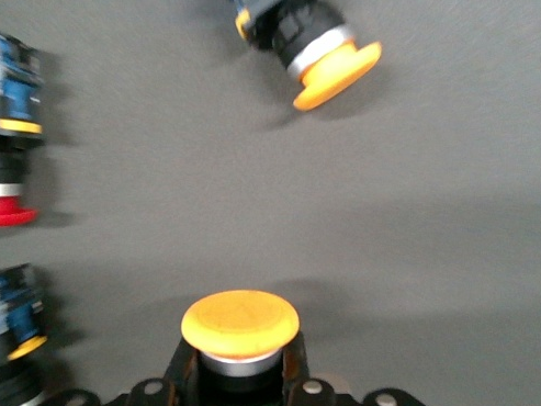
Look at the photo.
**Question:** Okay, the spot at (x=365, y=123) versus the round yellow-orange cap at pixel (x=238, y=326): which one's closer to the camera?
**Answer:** round yellow-orange cap at pixel (x=238, y=326)

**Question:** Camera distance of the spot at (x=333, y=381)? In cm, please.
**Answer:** 20.6

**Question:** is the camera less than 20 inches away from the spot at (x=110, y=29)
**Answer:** yep

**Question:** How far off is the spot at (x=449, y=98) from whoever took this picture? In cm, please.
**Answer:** 18.9

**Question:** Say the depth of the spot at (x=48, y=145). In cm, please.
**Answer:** 19.1

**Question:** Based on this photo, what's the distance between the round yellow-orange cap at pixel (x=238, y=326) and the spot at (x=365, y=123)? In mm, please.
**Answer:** 106

